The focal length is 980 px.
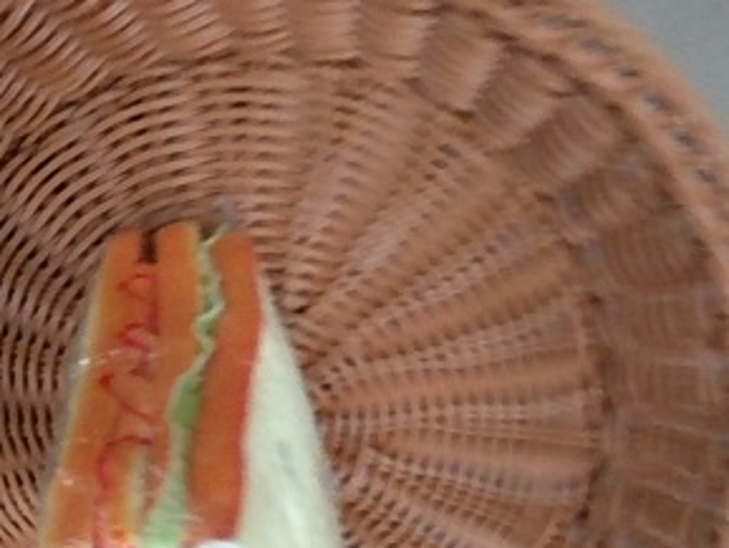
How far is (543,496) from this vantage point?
31.8 cm

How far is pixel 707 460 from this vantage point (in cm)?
28.3

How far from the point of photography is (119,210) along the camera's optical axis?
297mm

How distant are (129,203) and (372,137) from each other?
76 millimetres

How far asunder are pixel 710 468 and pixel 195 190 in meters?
0.166

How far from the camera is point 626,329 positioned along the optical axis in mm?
300

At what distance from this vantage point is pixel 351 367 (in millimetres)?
308

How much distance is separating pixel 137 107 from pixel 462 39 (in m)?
0.098

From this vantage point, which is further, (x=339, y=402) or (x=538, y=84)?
(x=339, y=402)

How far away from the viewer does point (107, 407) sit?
0.730ft

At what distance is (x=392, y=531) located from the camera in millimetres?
318

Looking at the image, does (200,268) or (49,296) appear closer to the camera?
(200,268)

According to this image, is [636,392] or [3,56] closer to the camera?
[3,56]

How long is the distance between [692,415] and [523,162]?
0.084m

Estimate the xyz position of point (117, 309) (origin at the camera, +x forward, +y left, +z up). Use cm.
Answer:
(25.1, 6.5, -0.9)

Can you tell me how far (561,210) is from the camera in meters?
0.297

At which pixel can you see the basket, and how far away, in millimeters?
(568,223), 299 millimeters

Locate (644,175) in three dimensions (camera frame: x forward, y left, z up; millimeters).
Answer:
(268, -70, 25)
